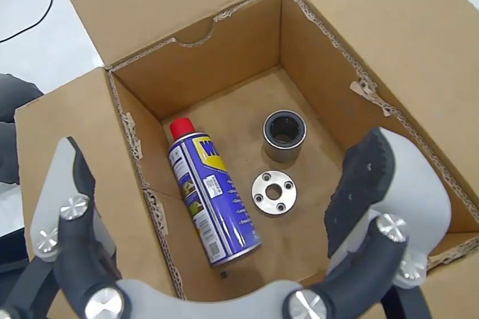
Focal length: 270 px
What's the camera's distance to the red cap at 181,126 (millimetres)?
376 mm
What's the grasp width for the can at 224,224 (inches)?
2.5 in
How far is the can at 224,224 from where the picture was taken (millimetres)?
303 mm
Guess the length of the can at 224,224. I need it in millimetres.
195 mm
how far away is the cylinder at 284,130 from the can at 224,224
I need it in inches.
5.5 in
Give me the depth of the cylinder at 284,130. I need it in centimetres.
34.6 cm
